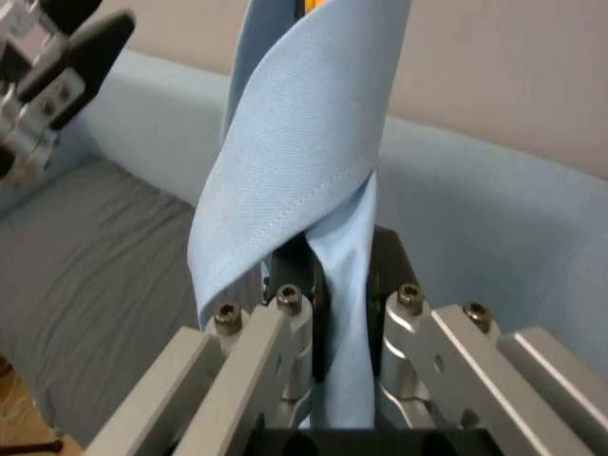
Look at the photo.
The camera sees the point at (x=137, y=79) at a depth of 1.027 m.
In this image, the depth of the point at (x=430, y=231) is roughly 0.665 m.
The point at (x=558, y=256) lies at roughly 0.538 m from the camera.
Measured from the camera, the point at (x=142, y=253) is 1.061 m away.
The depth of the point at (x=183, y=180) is 1.172 m.
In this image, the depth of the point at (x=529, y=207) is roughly 0.550 m.
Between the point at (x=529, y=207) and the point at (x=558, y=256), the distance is 0.078 m.
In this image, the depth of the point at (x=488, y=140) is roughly 0.631 m.
